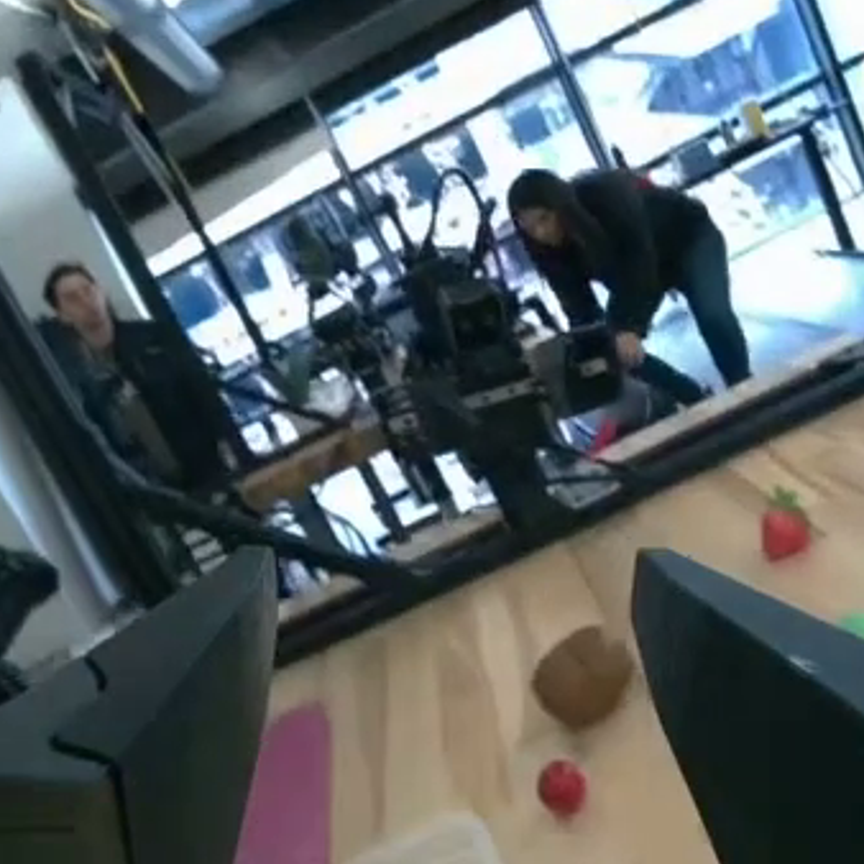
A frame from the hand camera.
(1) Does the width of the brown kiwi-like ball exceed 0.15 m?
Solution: no
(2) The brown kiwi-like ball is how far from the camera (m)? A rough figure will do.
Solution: 0.52 m, roughly.
